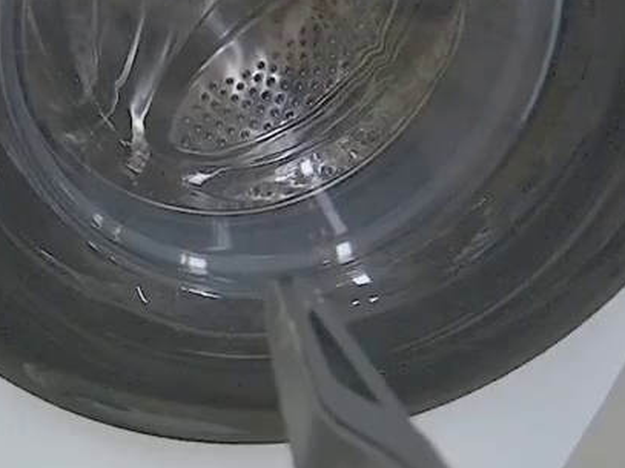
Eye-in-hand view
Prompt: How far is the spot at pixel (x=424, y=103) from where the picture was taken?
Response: 509 millimetres

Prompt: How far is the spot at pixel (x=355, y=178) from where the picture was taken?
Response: 519 millimetres

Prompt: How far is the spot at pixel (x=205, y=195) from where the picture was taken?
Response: 505 millimetres

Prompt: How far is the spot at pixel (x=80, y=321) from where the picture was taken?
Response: 449 millimetres

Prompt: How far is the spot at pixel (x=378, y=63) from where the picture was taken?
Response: 490 millimetres

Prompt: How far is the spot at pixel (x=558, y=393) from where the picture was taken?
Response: 602 millimetres

